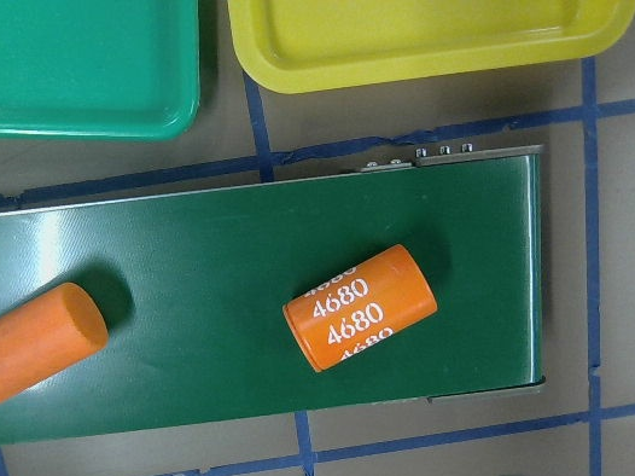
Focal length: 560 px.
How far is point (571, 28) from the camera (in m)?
0.377
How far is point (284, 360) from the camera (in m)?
0.365
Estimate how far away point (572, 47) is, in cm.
36.2
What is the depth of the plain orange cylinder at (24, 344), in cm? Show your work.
Physical size: about 4.5 cm
Edges: (8, 313), (43, 379)
Size in the image = sqrt((43 - 8)^2 + (379 - 313)^2) = 75 px
Distance from the camera = focal length * physical size / size in the image = 560 * 4.5 / 75 = 33.6 cm
